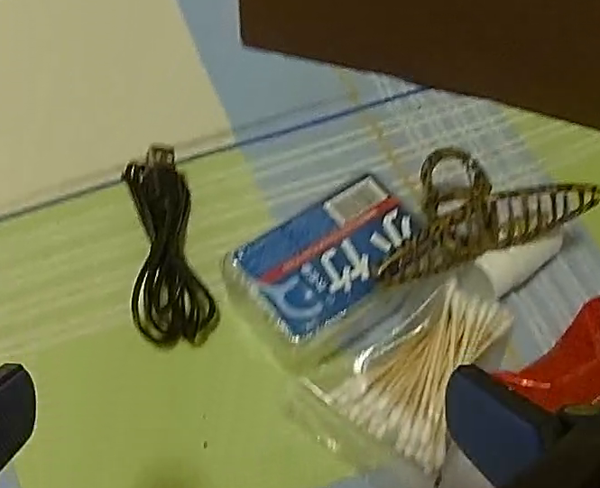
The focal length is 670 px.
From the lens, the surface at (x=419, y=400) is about 26.1 centimetres away.
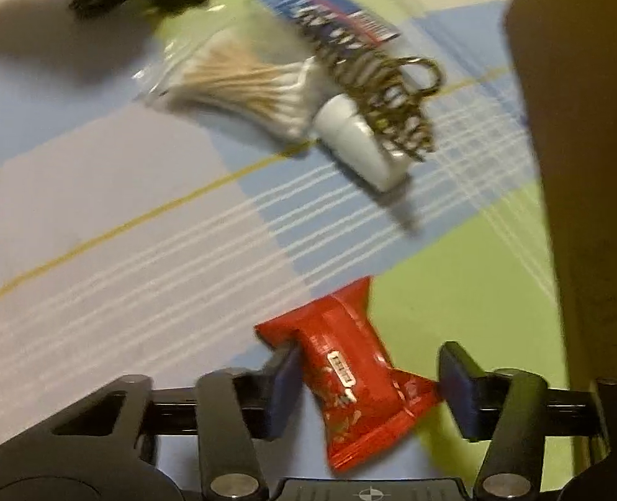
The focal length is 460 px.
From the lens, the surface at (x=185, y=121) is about 23.3 centimetres away.
